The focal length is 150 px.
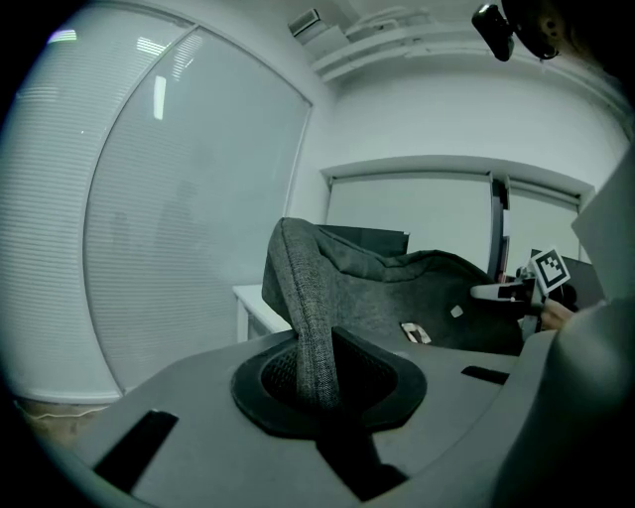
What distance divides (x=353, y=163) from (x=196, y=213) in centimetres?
108.8

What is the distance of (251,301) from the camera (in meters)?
0.756

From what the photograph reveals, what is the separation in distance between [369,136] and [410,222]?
28.80 inches

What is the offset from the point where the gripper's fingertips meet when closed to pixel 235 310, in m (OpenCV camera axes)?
(-0.570, 0.322, 0.781)

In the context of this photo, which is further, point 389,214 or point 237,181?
point 389,214

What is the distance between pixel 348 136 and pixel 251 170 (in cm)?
85.0

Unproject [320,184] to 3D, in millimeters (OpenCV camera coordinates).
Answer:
(10, -624, 1260)

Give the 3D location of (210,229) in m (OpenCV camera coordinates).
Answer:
(-0.597, -0.134, 0.710)

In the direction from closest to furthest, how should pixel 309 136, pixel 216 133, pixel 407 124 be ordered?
pixel 216 133, pixel 407 124, pixel 309 136

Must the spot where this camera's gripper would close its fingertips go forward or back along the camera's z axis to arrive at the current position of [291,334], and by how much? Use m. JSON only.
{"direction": "back", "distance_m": 0.021}

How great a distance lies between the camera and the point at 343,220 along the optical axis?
1.221 meters

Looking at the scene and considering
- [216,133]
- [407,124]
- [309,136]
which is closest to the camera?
[216,133]

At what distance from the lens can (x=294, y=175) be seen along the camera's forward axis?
1.047 m

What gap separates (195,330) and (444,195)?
179.2 cm

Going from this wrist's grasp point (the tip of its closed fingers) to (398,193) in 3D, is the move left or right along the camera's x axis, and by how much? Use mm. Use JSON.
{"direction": "right", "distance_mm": 559}

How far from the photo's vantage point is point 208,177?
2.076 feet

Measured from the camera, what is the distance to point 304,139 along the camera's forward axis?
1.023m

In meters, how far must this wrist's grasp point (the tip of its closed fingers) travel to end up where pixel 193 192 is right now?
0.884

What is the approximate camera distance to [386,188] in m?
1.021

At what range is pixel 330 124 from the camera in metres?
1.176

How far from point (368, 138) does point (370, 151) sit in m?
0.135

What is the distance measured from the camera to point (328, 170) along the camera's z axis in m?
1.191

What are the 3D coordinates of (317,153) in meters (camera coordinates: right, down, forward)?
(-0.025, -0.870, 1.149)

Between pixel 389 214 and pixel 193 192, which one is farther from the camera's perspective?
pixel 389 214

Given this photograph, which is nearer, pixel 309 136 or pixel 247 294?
pixel 247 294

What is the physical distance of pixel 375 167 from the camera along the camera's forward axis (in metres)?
1.001

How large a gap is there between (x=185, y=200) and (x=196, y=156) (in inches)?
9.38
